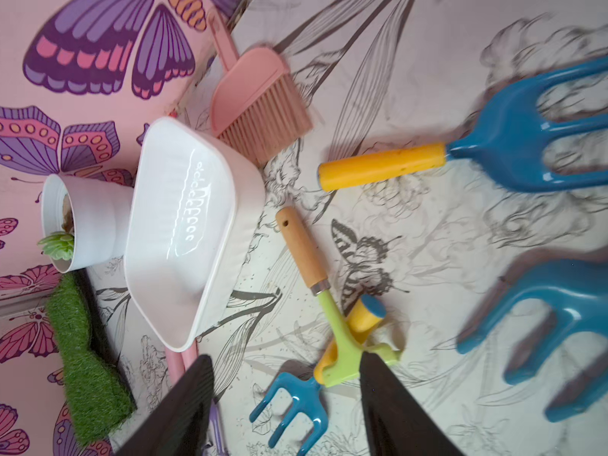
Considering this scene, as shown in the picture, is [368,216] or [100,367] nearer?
[368,216]

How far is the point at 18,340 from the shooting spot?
594 mm

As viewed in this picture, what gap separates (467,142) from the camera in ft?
0.628

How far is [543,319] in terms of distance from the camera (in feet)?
0.632

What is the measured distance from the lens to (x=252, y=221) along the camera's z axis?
27.8 centimetres

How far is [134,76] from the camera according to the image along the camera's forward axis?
0.318 metres

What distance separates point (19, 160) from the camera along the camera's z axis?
1.077 feet

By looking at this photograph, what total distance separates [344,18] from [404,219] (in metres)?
0.180

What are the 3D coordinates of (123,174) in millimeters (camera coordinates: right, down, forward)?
(-336, -92, 450)

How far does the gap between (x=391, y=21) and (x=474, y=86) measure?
0.086 m

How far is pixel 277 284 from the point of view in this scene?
11.94 inches

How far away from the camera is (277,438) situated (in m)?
0.307

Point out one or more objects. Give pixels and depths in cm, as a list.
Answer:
- yellow fork handle [364, 315]: 22.9 cm
- rake [326, 304]: 24.0 cm

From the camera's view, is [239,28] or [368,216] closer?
[368,216]

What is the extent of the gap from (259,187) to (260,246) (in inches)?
2.81

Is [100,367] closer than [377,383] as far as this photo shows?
No

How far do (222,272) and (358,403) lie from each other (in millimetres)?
187

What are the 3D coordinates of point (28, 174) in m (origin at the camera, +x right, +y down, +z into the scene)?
(-0.412, -0.074, 0.352)
